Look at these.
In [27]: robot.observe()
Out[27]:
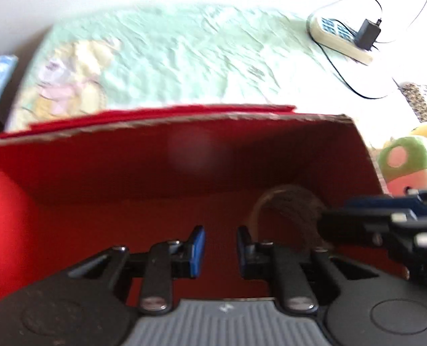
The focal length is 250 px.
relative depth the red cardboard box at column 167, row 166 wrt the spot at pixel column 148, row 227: -0.048 metres.
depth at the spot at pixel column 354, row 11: 0.497 metres.
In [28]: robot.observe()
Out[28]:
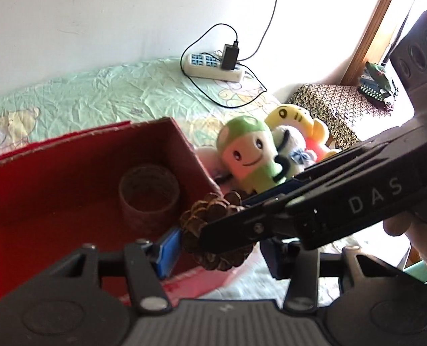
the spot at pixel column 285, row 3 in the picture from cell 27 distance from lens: 0.476 metres.
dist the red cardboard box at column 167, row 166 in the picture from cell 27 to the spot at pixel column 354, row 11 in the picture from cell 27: 0.679 metres.
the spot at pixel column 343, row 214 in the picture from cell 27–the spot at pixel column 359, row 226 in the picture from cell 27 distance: 0.011 metres.
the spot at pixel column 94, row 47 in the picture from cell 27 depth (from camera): 0.347 metres.
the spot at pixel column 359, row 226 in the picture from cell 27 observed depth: 0.106 metres.
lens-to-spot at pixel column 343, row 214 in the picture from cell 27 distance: 0.114 metres.
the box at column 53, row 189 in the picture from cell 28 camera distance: 0.275 metres.
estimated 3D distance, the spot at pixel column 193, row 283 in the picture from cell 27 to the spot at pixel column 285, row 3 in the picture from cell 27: 0.599 metres.
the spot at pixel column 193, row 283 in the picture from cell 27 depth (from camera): 0.217 metres.
